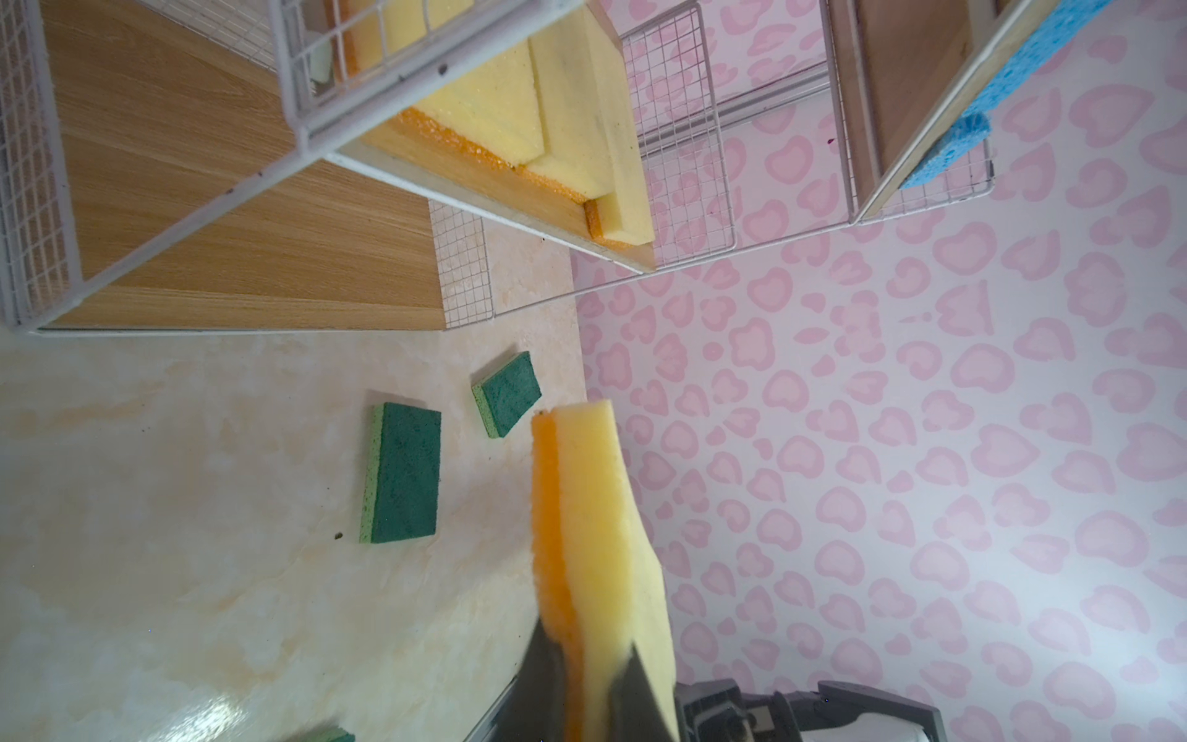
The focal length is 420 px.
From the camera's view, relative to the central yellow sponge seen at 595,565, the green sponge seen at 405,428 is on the left.
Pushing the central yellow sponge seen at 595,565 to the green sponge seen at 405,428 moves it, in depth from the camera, farther
